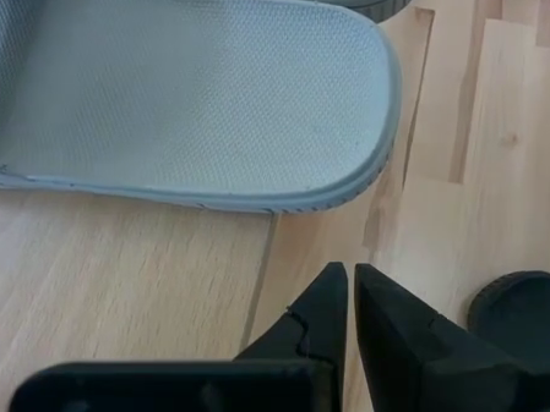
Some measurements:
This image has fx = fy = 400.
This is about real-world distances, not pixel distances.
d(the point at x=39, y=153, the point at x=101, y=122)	2.6 cm
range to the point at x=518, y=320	24.2 cm
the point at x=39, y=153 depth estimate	15.8 cm
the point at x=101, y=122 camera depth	15.7 cm
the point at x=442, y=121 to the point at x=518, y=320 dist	16.1 cm
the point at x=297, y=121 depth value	13.7 cm
